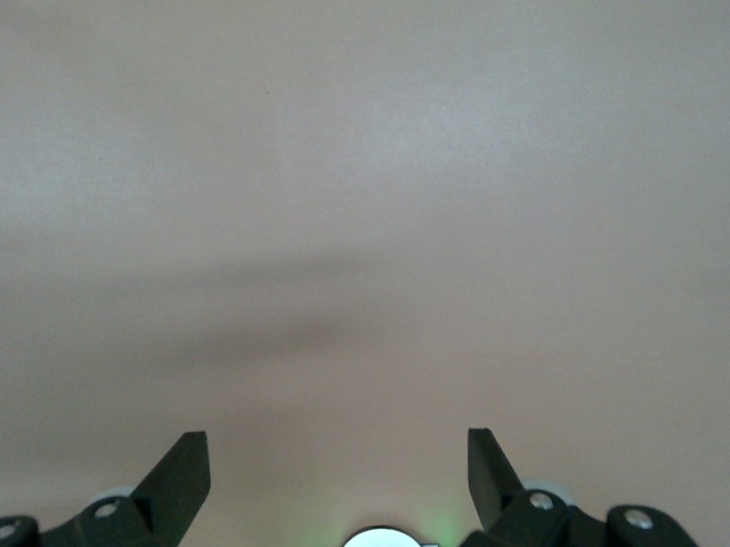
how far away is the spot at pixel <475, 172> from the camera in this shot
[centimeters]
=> The z-distance from the camera to the spot at pixel <475, 172> is 59.1 cm.
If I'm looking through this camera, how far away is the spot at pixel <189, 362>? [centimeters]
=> The spot at pixel <189, 362> is at a depth of 65.7 cm.
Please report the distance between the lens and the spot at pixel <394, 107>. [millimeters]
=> The distance from the camera to the spot at pixel <394, 107> is 575 mm.
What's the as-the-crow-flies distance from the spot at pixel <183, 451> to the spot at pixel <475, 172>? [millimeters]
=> The direct distance between the spot at pixel <183, 451> and the spot at pixel <475, 172> works out to 535 mm.
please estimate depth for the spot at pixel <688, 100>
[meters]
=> The camera is separated from the spot at pixel <688, 100> by 0.564 m.
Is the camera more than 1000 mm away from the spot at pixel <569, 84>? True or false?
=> False
